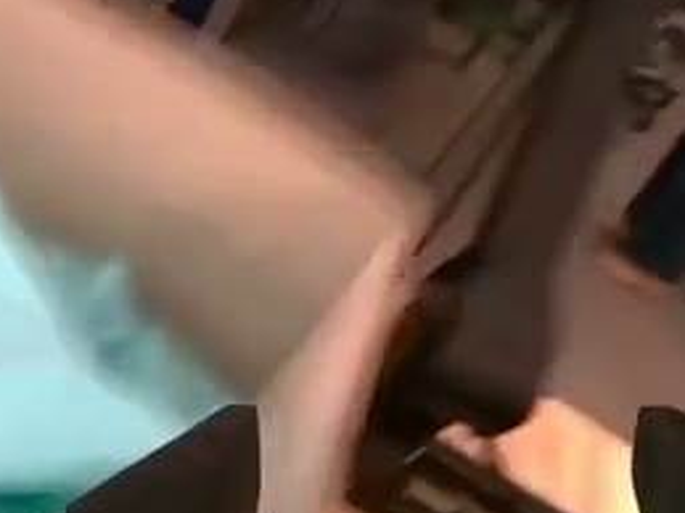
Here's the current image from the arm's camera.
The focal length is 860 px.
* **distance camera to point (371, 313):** 0.304 meters
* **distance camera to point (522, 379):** 0.406 meters
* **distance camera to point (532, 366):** 0.408 meters
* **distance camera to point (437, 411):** 0.426 meters
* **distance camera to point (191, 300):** 0.409 meters
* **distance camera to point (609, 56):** 0.431 meters
